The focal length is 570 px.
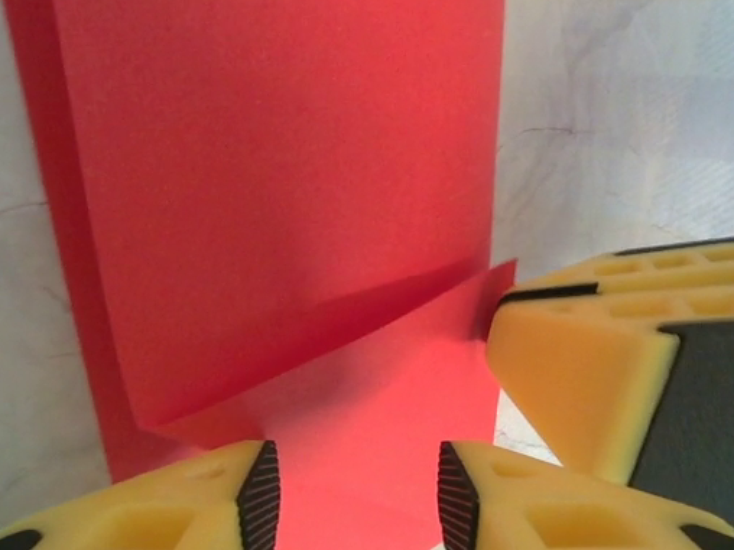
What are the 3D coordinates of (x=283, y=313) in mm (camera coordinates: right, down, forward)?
(-15, 7, 104)

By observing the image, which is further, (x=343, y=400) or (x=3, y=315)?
(x=343, y=400)

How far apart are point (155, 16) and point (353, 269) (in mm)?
58

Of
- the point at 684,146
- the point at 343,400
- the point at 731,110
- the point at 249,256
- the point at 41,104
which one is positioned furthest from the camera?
the point at 731,110

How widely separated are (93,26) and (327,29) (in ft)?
0.126

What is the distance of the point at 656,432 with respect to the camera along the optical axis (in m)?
0.094

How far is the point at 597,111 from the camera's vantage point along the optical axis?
0.559 ft

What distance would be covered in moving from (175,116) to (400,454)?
0.097 metres

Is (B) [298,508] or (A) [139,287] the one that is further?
(B) [298,508]

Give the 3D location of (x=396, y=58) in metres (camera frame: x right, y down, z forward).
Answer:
(0.006, -0.041, 0.107)

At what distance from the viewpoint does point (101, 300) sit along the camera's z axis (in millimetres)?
80

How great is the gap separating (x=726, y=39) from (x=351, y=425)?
228 mm

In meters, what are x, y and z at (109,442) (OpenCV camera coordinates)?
(-0.040, 0.026, 0.087)

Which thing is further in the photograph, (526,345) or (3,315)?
(526,345)

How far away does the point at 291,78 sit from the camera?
92 millimetres

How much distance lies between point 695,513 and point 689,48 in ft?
0.651

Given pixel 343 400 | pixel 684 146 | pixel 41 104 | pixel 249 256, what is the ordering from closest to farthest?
1. pixel 41 104
2. pixel 249 256
3. pixel 343 400
4. pixel 684 146

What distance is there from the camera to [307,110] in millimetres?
96

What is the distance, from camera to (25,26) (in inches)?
2.55

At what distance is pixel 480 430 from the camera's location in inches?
6.43

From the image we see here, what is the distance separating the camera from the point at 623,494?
71 mm

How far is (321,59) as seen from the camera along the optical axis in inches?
3.74

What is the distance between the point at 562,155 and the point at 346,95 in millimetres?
86
